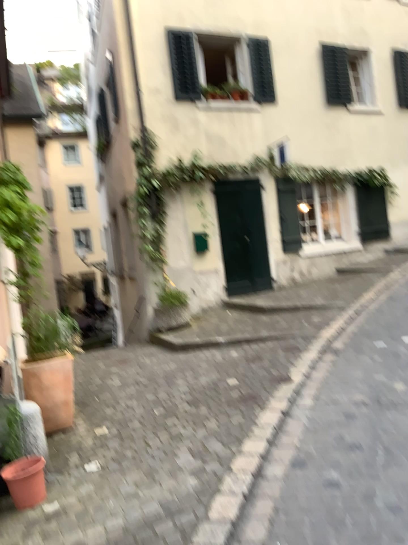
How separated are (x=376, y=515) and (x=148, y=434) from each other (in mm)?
1842

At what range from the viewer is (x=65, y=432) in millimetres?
3895

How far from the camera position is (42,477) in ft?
9.41

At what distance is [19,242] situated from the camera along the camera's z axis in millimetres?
4008

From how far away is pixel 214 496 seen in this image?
2.49 m

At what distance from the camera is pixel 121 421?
3.92 m

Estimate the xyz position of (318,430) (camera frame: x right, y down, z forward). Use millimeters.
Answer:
(787, 1098, 3152)

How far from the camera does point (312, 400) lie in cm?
366

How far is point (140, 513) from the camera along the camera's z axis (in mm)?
2471

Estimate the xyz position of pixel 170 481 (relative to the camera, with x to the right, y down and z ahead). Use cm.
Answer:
(-21, 126, 275)

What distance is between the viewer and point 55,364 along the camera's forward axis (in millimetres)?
3918

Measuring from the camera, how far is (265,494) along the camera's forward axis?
8.22 ft

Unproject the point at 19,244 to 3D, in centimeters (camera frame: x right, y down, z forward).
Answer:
(-164, -23, 403)

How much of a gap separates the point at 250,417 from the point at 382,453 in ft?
3.39

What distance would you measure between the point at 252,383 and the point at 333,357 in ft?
3.09
